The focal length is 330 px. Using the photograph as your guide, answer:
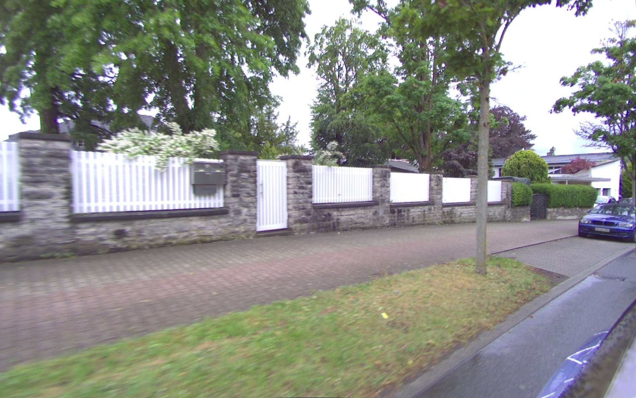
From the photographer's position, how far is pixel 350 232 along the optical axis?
9.53 m

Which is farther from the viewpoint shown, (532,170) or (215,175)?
(532,170)

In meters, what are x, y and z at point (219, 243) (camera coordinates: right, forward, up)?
(-1.98, 6.93, -0.99)

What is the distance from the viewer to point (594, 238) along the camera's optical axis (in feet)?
40.4

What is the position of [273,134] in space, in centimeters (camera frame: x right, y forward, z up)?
(-263, 2151, 382)

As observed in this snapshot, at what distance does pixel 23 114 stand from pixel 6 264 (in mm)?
16313

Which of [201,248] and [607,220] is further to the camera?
[607,220]

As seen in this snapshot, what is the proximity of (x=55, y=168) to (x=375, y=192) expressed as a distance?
8.48 metres

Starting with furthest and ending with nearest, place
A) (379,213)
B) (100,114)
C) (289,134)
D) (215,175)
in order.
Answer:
(289,134) > (100,114) > (379,213) > (215,175)

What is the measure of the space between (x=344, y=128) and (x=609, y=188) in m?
30.0

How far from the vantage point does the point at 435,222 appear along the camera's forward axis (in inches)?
516

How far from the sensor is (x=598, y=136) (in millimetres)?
15222

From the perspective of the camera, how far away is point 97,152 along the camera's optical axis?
5952 millimetres

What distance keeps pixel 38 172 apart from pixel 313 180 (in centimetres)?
585

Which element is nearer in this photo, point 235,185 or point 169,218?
point 169,218

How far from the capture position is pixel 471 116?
64.4 feet

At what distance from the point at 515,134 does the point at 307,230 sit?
219 feet

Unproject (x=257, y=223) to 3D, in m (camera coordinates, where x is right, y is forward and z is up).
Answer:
(-1.36, 7.87, -0.65)

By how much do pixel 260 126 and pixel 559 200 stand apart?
20524 mm

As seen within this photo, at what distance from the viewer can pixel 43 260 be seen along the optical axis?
5.13 metres

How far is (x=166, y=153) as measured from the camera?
6678 millimetres

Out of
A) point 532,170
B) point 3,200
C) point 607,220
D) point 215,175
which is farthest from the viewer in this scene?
point 532,170

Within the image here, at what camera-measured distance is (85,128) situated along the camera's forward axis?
2025 centimetres
